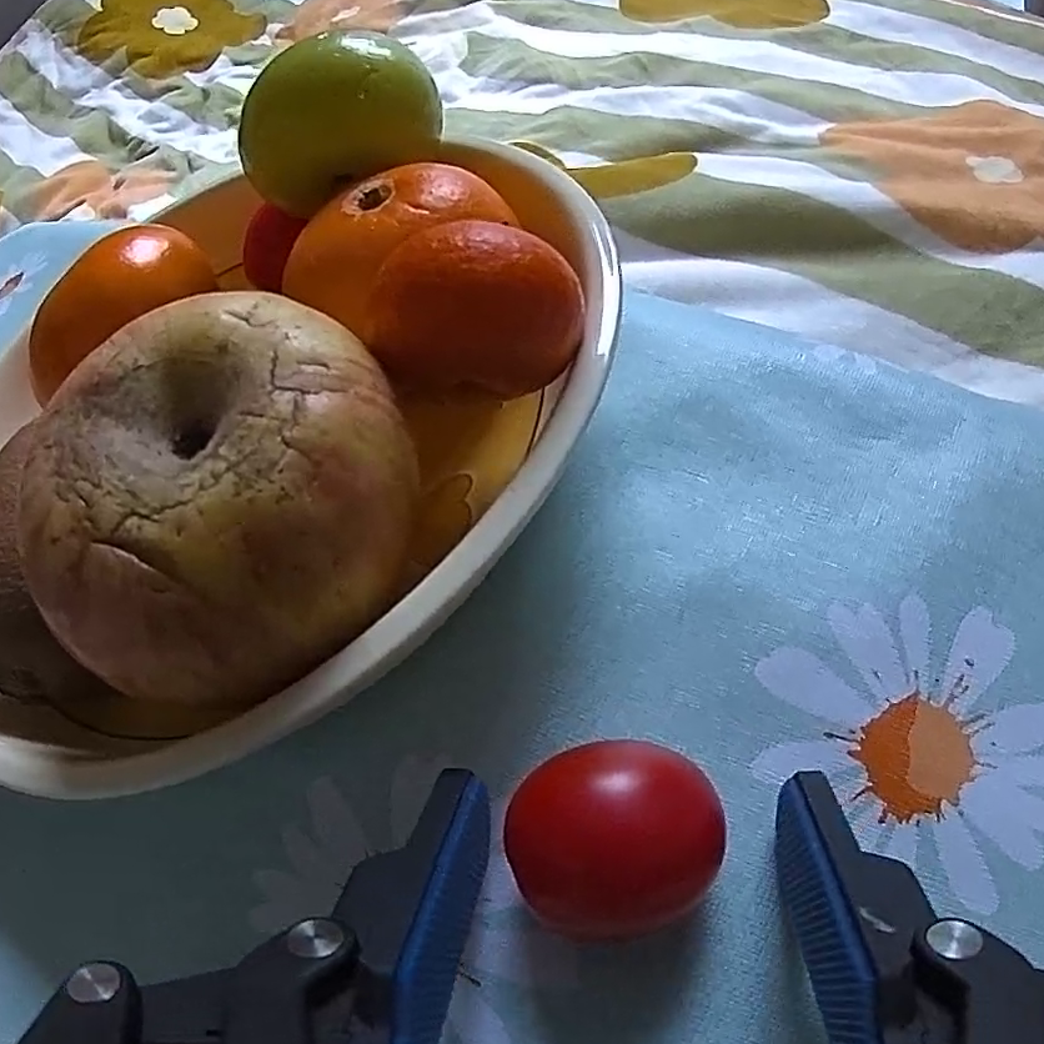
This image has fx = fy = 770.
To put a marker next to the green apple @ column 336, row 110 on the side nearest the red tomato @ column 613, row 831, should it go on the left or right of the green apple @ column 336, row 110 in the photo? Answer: Right.
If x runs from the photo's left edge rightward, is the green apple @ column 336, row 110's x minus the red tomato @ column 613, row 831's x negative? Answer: Yes.
